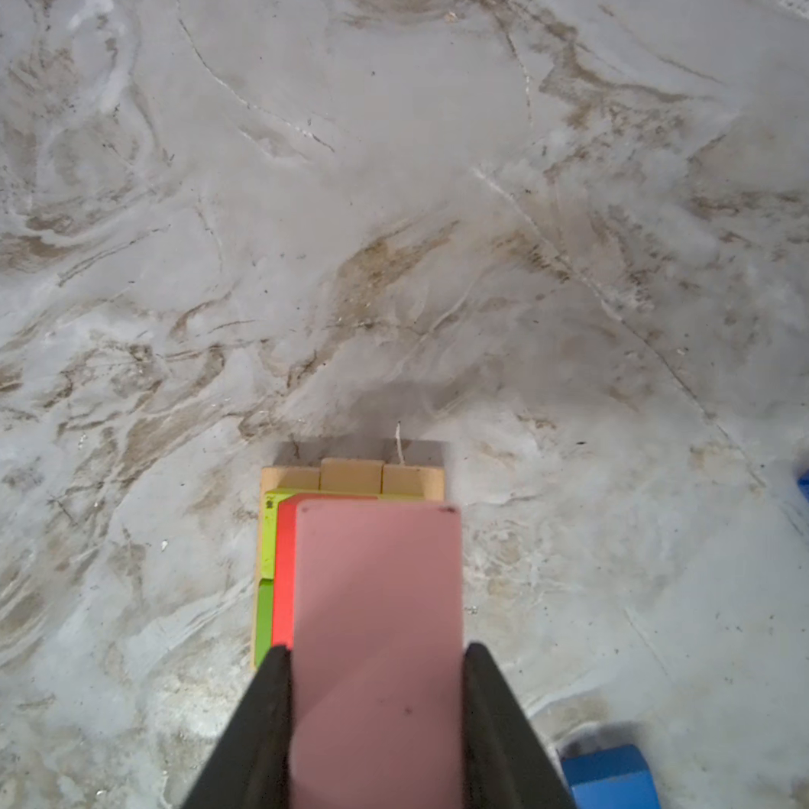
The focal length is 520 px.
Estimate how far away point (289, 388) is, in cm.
22.6
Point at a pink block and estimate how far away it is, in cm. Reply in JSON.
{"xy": [376, 766], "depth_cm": 8.2}
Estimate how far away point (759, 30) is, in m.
0.217
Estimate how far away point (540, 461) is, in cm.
21.1
